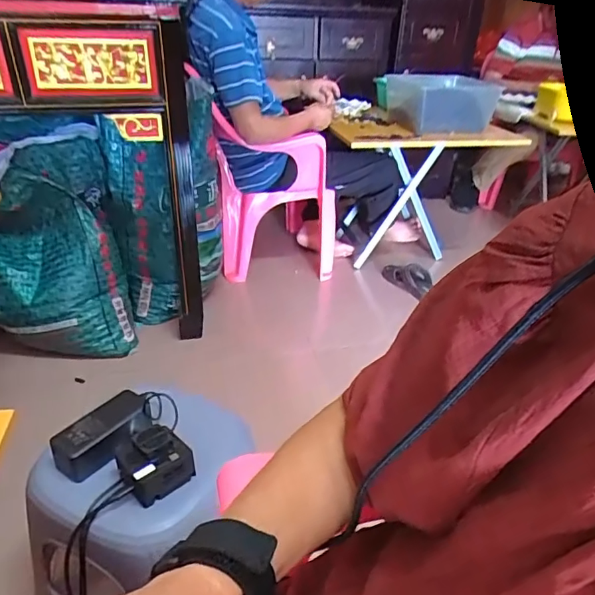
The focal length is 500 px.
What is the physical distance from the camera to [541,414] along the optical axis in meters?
0.22

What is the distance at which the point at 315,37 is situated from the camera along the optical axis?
7.244ft

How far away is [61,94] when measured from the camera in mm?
1047

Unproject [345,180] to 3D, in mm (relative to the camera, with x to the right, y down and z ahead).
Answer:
(162, -393, 1688)

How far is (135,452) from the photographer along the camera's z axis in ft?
2.11

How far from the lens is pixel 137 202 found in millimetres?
1389

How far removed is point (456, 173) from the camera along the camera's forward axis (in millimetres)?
2536

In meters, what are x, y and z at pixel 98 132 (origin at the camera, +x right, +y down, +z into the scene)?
(-0.512, -0.425, 1.289)

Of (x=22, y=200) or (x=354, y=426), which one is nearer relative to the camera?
(x=354, y=426)

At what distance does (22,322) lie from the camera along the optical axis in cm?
121.9

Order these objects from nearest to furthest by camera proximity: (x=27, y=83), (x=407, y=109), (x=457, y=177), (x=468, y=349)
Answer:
(x=468, y=349)
(x=27, y=83)
(x=407, y=109)
(x=457, y=177)

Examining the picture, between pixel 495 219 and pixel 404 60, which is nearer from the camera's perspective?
pixel 404 60

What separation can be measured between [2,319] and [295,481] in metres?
1.24

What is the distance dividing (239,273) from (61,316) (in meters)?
0.65

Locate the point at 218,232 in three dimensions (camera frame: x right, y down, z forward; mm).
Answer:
(-241, -197, 1520)

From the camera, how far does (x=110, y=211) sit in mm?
1377

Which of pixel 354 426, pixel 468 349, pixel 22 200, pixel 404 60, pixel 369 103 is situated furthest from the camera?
pixel 404 60

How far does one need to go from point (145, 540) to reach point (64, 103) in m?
0.92

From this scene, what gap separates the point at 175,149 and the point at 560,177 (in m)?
2.09

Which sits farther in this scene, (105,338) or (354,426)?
(105,338)

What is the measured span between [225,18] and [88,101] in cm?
47.0

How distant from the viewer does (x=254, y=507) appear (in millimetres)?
287

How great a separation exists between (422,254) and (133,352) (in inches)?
50.01
